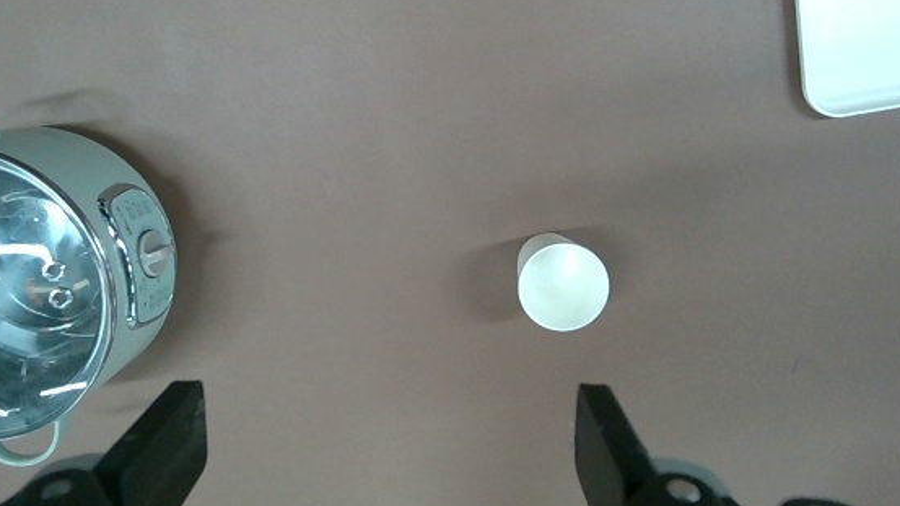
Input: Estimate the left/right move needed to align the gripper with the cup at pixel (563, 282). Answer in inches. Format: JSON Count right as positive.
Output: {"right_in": 4.8}
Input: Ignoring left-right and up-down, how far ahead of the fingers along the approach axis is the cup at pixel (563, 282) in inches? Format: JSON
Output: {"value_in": 14.1}
